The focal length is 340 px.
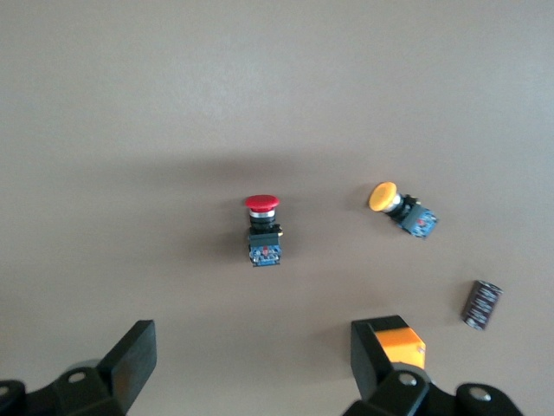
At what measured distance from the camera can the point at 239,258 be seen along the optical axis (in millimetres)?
411

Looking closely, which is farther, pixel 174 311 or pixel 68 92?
pixel 174 311

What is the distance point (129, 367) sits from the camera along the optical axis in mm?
123

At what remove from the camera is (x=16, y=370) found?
0.41m

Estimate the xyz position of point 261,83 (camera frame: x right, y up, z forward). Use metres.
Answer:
(-0.019, 0.137, 0.363)

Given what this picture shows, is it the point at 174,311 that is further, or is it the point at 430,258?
the point at 430,258

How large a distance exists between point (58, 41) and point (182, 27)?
12.2cm

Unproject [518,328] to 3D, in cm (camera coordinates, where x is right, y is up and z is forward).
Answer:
(36.1, -18.0, 50.0)

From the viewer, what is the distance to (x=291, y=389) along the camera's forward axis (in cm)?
47.1

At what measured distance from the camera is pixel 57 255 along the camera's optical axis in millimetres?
380

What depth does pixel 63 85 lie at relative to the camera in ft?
1.11

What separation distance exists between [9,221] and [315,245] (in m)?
0.35

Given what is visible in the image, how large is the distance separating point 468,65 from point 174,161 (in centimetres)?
35.8

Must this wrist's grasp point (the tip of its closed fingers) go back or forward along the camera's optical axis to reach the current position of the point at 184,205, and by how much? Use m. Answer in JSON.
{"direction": "forward", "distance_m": 0.222}

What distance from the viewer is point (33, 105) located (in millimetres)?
339

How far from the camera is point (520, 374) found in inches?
20.59

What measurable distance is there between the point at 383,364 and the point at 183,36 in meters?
0.35

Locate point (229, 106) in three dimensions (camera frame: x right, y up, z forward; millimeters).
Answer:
(-54, 112, 365)

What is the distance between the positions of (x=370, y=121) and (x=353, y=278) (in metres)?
0.20

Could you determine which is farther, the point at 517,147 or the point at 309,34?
the point at 517,147

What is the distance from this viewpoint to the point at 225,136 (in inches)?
14.67

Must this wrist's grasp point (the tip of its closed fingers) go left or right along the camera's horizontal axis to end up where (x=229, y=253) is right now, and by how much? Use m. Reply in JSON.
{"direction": "left", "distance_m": 0.049}

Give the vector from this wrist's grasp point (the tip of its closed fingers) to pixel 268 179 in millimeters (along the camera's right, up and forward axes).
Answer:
(-1, 94, 228)

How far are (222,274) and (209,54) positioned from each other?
0.823 feet

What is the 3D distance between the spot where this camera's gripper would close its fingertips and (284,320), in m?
0.29
